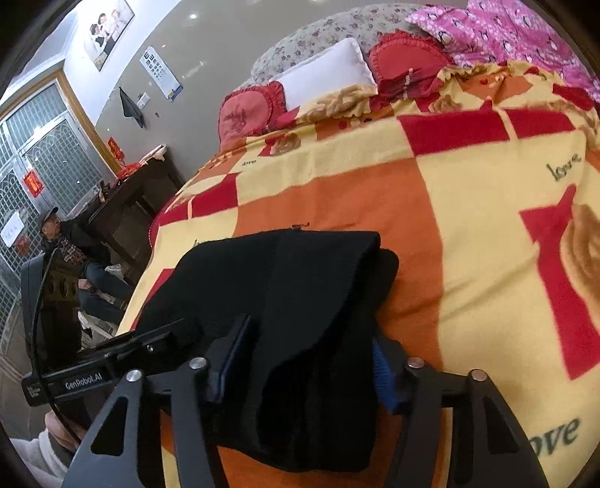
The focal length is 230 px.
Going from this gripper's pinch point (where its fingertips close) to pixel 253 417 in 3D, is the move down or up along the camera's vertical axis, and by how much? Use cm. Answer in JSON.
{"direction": "down", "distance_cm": 3.2}

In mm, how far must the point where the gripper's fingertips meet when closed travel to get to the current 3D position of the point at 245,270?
57

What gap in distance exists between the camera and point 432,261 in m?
0.147

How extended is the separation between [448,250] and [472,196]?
0.217 ft

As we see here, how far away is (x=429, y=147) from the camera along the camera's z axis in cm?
20.1

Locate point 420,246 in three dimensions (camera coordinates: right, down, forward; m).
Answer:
(0.089, -0.009, 0.160)

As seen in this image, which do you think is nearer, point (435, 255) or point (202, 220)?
point (435, 255)

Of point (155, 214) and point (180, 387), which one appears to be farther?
point (155, 214)

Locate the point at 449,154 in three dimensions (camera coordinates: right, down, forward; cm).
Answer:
(15.3, -10.9, 19.1)

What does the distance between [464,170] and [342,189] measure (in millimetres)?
132

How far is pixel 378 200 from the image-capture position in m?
0.211

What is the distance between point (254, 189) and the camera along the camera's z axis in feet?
1.001

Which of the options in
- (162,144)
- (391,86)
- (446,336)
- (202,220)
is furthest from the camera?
(162,144)

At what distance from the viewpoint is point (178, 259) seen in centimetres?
35.8

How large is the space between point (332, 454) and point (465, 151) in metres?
0.278

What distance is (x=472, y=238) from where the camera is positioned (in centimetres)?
13.9

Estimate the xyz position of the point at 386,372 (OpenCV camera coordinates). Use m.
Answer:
(0.033, 0.046, 0.080)

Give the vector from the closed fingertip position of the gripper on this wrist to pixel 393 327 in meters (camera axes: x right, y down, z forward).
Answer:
(0.054, 0.006, 0.001)

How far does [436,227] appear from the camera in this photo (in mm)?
163

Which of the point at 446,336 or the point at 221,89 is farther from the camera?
the point at 221,89

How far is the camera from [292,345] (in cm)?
10.1

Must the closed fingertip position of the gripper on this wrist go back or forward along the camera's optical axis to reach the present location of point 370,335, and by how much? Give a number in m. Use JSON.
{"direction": "back", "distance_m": 0.023}

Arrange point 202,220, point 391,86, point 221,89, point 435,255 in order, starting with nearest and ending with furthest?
point 435,255, point 202,220, point 391,86, point 221,89

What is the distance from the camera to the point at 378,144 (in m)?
0.225

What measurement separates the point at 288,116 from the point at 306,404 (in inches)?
30.96

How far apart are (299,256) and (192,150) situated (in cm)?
177.8

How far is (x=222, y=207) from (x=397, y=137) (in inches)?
10.48
